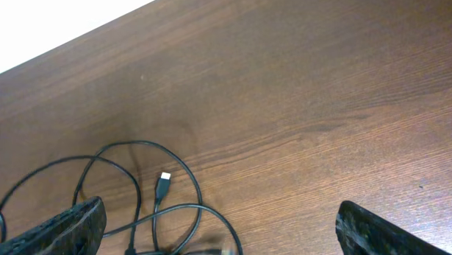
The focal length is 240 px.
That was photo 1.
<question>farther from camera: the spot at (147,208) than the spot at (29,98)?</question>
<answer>no</answer>
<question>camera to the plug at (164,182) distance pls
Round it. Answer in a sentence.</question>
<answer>It's roughly 39 cm from the lens.</answer>
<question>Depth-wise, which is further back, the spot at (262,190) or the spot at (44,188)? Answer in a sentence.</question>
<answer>It would be the spot at (44,188).</answer>
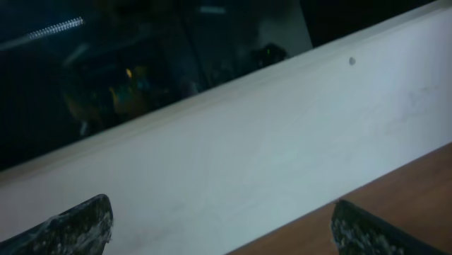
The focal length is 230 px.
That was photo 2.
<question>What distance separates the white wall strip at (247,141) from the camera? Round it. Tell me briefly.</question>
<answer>55 cm from the camera.</answer>
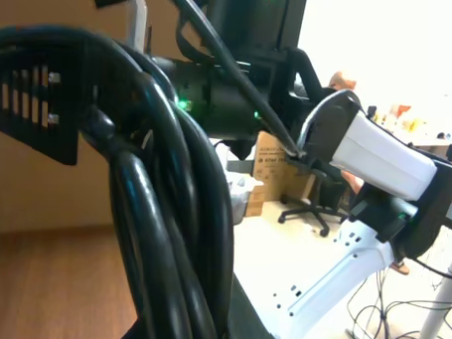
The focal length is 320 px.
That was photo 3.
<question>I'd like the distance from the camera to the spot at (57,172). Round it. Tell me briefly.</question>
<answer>Somewhere near 78 cm.</answer>
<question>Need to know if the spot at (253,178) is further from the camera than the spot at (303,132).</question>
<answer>yes</answer>
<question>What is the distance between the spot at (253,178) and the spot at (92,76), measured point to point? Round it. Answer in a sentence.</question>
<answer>My estimate is 260 cm.</answer>
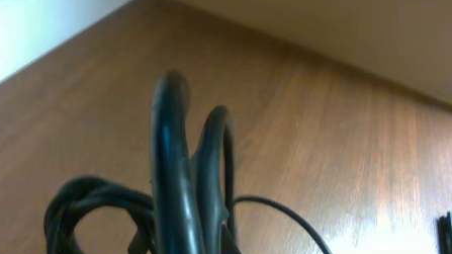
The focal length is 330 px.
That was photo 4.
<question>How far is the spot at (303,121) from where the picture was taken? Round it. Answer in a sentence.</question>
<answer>It's about 62 cm away.</answer>
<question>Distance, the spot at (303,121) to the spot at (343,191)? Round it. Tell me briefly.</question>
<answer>Just about 15 cm.</answer>
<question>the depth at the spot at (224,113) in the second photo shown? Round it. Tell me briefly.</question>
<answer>53 cm from the camera.</answer>
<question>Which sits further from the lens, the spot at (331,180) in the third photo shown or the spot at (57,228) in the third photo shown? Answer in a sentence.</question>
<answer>The spot at (331,180) in the third photo shown lies farther out.</answer>
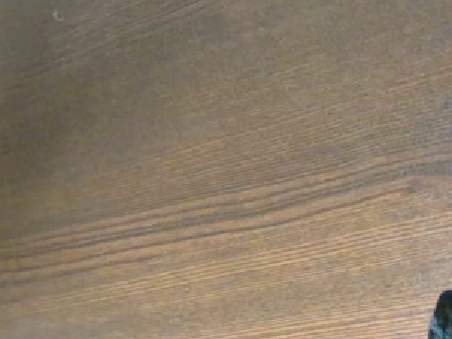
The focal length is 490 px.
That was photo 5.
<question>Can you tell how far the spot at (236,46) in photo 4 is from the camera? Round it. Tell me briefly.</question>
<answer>Estimated at 76 cm.</answer>
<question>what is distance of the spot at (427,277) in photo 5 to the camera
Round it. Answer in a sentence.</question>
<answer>I'd say 31 cm.</answer>
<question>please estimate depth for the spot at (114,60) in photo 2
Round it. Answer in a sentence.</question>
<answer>The depth is 52 cm.</answer>
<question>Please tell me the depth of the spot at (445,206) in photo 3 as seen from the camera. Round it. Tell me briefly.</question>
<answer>Close to 41 cm.</answer>
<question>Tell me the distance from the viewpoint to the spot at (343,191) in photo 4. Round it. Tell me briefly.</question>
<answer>53 cm or so.</answer>
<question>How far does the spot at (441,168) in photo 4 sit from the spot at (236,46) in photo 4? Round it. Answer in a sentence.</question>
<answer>The distance is about 48 cm.</answer>
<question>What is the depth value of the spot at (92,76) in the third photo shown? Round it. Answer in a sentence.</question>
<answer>The camera is 16 cm from the spot at (92,76) in the third photo shown.</answer>
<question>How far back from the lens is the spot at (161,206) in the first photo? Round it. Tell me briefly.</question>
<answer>Depth: 38 cm.</answer>
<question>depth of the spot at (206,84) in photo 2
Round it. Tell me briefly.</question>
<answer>Approximately 57 cm.</answer>
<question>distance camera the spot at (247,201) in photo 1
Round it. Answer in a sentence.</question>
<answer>It's 35 cm away.</answer>
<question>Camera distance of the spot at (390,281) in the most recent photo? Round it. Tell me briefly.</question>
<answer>32 cm from the camera.</answer>
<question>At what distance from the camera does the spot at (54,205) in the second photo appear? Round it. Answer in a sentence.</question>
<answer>Its depth is about 48 cm.</answer>
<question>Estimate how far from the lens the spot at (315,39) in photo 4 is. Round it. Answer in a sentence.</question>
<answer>The camera is 80 cm from the spot at (315,39) in photo 4.</answer>
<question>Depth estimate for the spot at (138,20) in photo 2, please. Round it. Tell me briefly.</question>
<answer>Somewhere near 52 cm.</answer>
